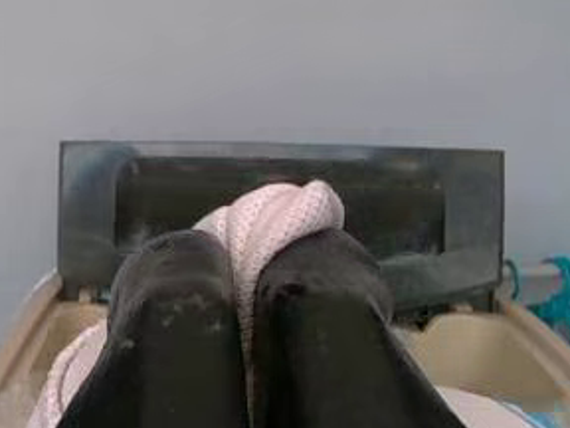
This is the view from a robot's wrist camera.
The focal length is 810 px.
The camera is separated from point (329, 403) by 7cm.
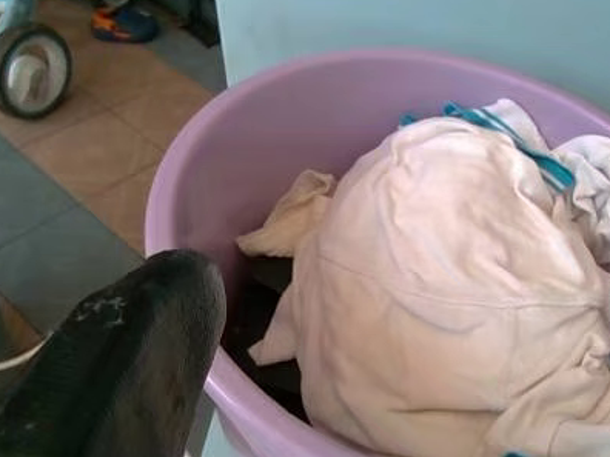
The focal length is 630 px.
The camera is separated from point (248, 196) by 45cm.
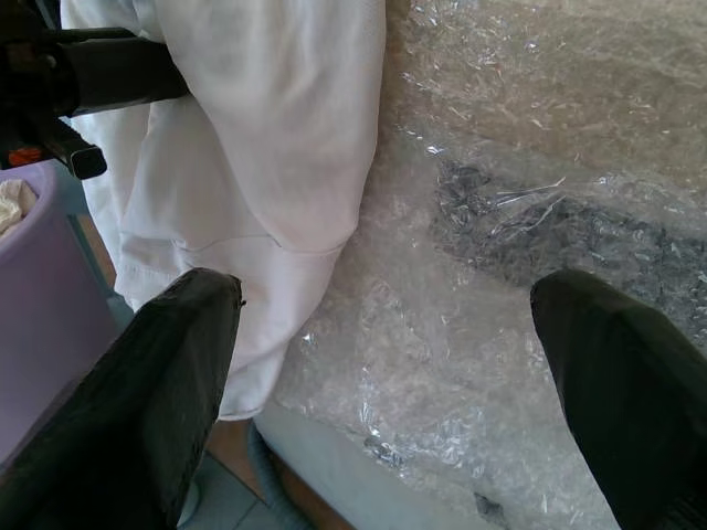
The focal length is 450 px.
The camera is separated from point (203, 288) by 9cm.
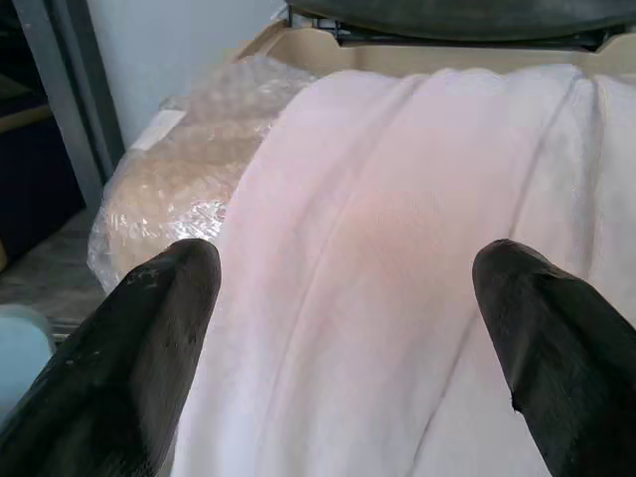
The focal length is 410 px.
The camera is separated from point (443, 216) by 16cm.
